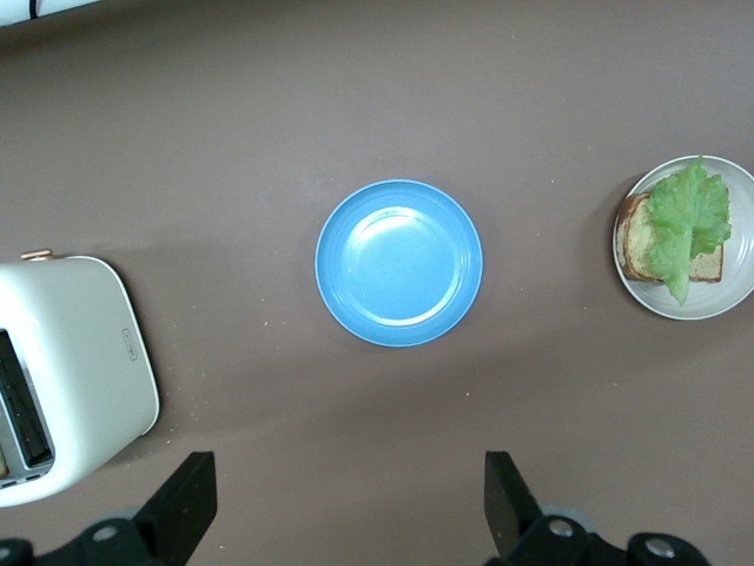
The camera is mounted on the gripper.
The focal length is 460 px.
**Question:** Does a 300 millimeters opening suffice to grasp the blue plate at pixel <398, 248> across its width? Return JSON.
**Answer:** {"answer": true}

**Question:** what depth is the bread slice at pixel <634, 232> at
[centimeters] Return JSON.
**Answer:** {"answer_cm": 52.0}

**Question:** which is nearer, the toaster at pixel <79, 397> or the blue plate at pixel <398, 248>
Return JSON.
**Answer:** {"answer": "toaster"}

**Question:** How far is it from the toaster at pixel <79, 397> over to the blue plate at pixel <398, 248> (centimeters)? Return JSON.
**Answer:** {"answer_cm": 36.3}

